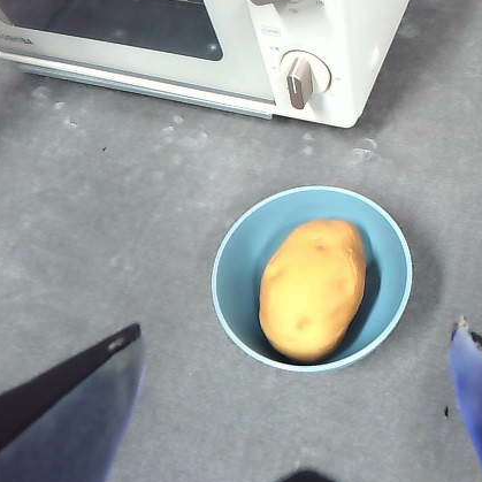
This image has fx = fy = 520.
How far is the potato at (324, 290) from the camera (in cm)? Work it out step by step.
Real size ≈ 6.4 cm
Edges: (260, 284), (364, 295)
Size in pixels = √((364 − 260)² + (295 − 284)²) = 105 px
Depth = focal length × real size ÷ size in pixels = 520 × 6.4 ÷ 105 = 31.7 cm
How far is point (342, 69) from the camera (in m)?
0.339
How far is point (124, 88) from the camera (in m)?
0.462
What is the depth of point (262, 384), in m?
0.339
